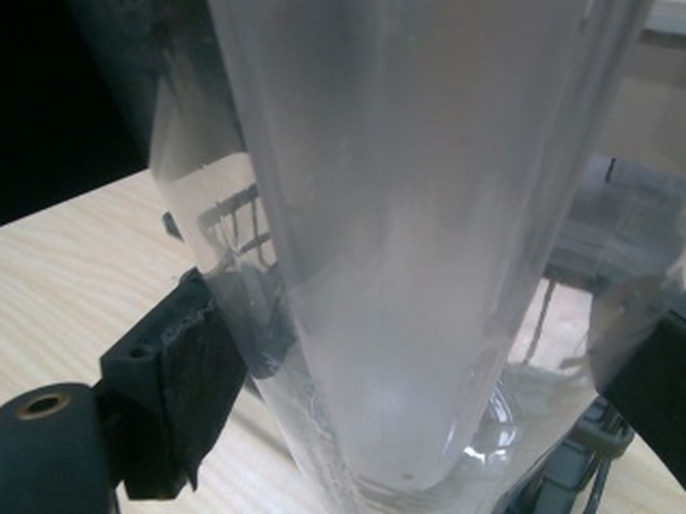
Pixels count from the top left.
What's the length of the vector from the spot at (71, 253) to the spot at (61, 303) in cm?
6.4 cm
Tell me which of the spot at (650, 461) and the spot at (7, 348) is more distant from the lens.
the spot at (7, 348)
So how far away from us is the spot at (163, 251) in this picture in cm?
40.5 cm
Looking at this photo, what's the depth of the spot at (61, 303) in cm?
35.5 cm
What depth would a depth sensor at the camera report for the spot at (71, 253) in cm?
40.4 cm
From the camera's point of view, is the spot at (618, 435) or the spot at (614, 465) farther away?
the spot at (614, 465)
